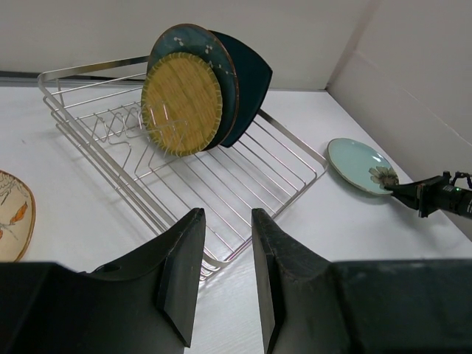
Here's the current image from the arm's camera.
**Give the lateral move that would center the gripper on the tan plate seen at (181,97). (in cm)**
Something like 9.2cm to the left.

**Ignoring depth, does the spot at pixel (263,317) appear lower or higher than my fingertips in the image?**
In the image, the spot at pixel (263,317) appears lower than the fingertips.

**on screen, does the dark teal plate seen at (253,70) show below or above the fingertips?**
In the frame, the dark teal plate seen at (253,70) is above the fingertips.

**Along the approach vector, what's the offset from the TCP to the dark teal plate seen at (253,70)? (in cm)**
Roughly 38.6cm.

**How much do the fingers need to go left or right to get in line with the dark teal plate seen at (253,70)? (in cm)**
Estimate: 3.4cm to the right.

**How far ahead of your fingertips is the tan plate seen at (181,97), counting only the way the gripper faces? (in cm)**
34.6cm along the approach axis.

